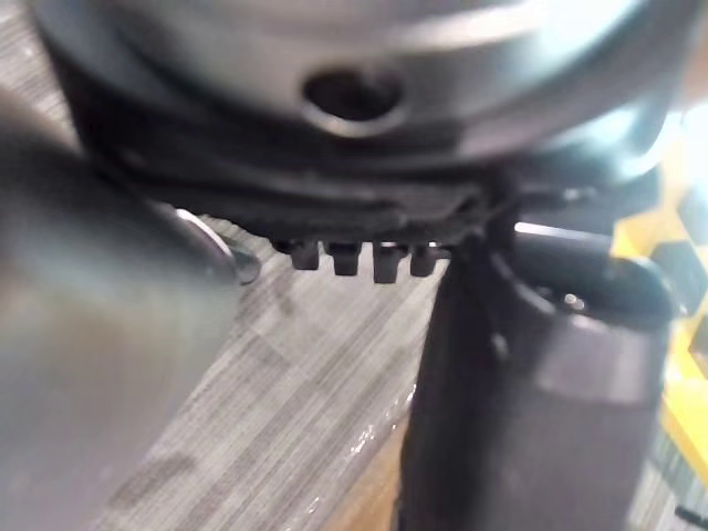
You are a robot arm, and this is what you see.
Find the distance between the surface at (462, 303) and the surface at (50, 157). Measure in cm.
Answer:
7.9 cm
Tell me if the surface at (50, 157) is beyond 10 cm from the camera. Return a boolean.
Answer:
False
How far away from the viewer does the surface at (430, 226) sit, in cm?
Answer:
6.8 cm
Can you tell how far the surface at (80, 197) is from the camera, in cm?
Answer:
6.2 cm
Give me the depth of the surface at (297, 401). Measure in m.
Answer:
0.664 m
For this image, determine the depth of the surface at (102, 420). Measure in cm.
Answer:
7.2 cm
